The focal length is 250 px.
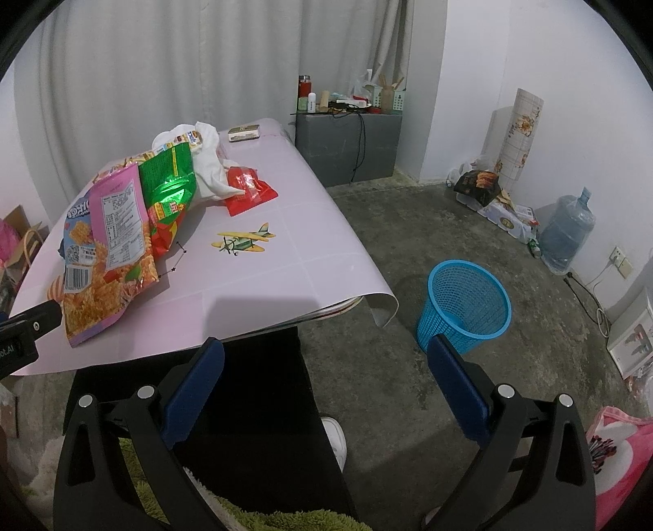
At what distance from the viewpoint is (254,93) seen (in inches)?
35.96

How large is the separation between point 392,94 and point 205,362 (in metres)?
1.402

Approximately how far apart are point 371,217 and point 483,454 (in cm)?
112.7

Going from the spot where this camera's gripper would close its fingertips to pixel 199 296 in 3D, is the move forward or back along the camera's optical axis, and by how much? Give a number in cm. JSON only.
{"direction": "forward", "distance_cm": 8.3}

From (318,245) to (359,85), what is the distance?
1.313m

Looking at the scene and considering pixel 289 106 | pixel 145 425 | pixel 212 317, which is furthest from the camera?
pixel 289 106

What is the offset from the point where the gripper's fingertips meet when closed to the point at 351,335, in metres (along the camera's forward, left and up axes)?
(0.592, -0.074, -0.156)

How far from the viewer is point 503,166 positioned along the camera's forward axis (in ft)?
3.603

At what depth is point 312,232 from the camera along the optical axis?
0.283m

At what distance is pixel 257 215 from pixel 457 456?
0.728 m

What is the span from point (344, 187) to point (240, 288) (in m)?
1.178

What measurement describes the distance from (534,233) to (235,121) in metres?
1.687

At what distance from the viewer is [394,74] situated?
3.608 ft

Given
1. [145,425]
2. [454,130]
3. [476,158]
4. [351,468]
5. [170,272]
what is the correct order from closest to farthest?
1. [145,425]
2. [170,272]
3. [351,468]
4. [454,130]
5. [476,158]

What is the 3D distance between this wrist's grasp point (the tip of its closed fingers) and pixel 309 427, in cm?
16.2

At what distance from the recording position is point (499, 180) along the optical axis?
1156 millimetres

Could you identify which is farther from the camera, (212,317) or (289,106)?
(289,106)

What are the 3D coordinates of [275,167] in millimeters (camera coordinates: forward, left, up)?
(405, 87, 178)

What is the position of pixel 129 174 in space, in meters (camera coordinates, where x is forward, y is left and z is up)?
(0.222, 0.240, 0.117)

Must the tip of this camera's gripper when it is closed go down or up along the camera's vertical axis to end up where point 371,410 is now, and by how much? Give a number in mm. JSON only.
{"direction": "down", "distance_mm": 324}

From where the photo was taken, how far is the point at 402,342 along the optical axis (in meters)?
0.707

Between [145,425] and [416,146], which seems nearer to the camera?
[145,425]

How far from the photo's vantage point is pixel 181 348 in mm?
176

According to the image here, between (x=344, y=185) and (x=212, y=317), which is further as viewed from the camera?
(x=344, y=185)

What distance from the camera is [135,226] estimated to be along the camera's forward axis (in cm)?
20.2

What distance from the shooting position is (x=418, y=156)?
1.292m

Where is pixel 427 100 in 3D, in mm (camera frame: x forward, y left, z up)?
(1039, -541, 905)
